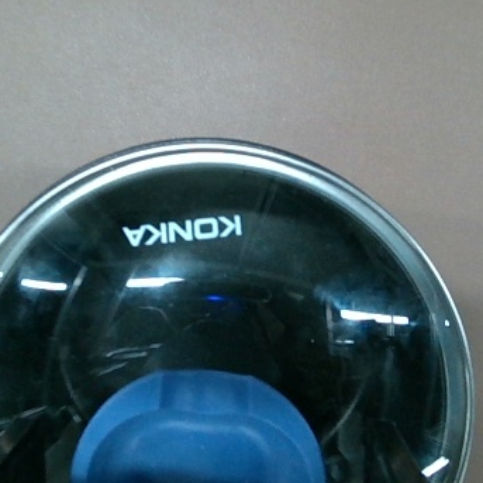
Q1. Locate a blue knob with one point. Answer absent if you can't see it.
A1. <197, 461>

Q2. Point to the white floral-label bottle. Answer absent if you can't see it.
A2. absent

